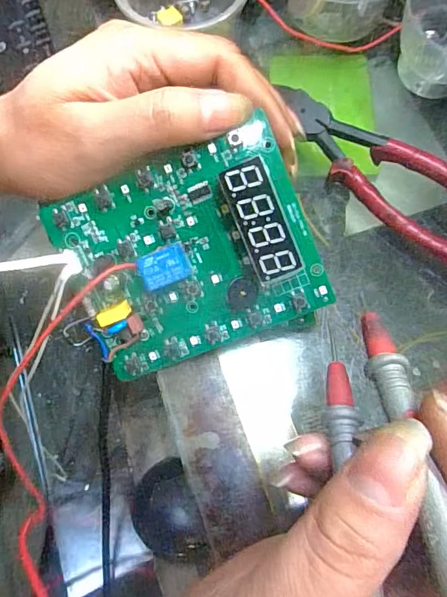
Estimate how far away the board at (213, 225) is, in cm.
20.4
